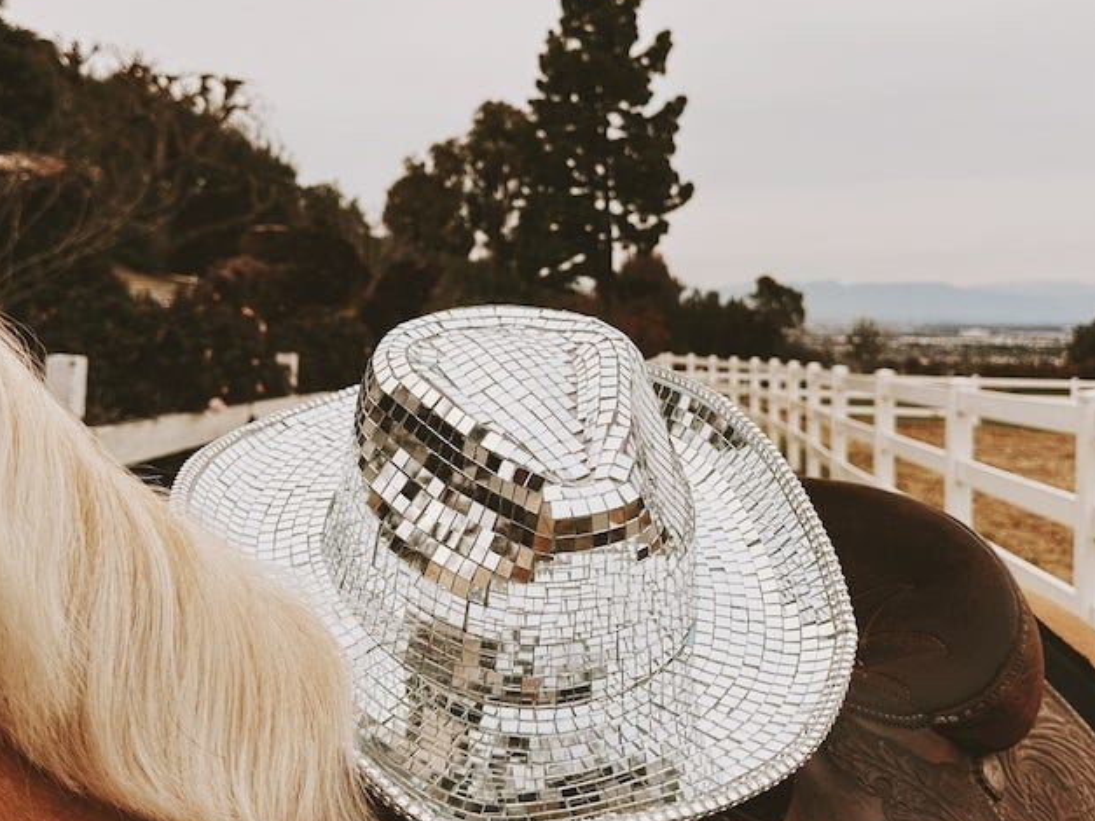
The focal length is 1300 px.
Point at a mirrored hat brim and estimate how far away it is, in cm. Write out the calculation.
Location: (596, 736)
Endpoints: (173, 496), (846, 692)
Size in the image = √((846 - 173)² + (692 - 496)²) = 701 px
Actual size ≈ 35.4 cm
Distance from the camera = focal length × actual size / size in the image = 1300 × 35.4 / 701 = 65.6 cm
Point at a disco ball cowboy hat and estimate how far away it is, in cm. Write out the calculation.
Location: (545, 579)
Endpoints: (257, 423), (823, 734)
Size in the image = √((823 - 257)² + (734 - 423)²) = 646 px
Actual size ≈ 31.1 cm
Distance from the camera = focal length × actual size / size in the image = 1300 × 31.1 / 646 = 62.6 cm
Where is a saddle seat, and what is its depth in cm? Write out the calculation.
Location: (931, 620)
Endpoints: (846, 484), (1012, 745)
Size in the image = √((1012 - 846)² + (745 - 484)²) = 309 px
Actual size ≈ 21.2 cm
Distance from the camera = focal length × actual size / size in the image = 1300 × 21.2 / 309 = 89.2 cm
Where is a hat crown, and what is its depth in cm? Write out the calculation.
Location: (516, 446)
Endpoints: (357, 420), (681, 479)
Size in the image = √((681 - 357)² + (479 - 420)²) = 329 px
Actual size ≈ 15.9 cm
Distance from the camera = focal length × actual size / size in the image = 1300 × 15.9 / 329 = 62.8 cm
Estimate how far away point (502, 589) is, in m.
0.603
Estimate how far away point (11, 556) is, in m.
0.496
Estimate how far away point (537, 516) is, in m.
0.601
